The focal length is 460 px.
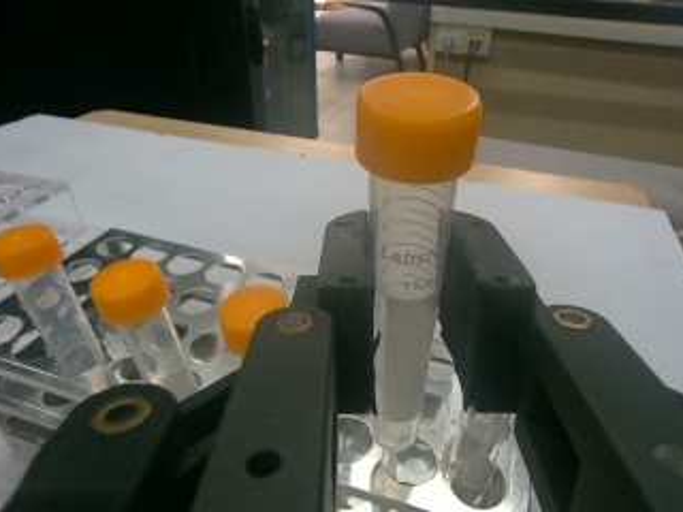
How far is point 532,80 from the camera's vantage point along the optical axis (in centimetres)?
143.4

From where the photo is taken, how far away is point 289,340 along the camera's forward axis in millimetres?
70

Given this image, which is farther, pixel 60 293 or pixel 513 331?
pixel 60 293

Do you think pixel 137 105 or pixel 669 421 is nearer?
pixel 669 421

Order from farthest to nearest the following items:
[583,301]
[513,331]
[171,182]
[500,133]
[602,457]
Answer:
[500,133], [171,182], [583,301], [513,331], [602,457]

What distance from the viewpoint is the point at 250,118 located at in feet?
5.572

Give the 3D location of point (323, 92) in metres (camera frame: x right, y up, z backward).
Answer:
(-0.124, 1.163, -3.314)

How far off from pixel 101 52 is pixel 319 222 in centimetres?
138.8

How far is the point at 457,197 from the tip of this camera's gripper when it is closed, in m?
0.380

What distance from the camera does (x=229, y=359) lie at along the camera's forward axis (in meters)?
0.195

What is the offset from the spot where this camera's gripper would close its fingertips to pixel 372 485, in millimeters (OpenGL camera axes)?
(-6, -67, -39)

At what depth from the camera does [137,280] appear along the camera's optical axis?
0.475 feet

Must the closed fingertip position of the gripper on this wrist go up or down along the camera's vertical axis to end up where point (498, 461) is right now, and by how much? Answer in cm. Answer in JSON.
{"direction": "down", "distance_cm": 6.2}

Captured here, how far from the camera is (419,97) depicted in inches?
2.75

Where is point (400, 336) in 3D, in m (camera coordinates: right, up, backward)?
(0.013, -0.017, -0.097)

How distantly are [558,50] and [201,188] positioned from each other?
1315 mm

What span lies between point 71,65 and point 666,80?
1725 millimetres

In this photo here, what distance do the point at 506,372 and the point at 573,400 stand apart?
2.1 cm

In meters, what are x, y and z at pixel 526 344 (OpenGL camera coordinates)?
(0.032, -0.015, -0.077)

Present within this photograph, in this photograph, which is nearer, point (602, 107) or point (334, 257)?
point (334, 257)

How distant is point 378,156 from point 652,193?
2.329 m

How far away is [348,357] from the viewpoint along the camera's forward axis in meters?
0.081

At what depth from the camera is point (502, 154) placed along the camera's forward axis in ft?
7.442

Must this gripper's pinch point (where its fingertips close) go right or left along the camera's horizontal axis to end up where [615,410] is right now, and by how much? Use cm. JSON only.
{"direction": "right", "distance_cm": 1.7}

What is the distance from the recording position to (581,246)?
1.297 ft

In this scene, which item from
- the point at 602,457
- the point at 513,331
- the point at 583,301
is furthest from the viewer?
the point at 583,301

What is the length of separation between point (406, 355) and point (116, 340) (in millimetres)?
152
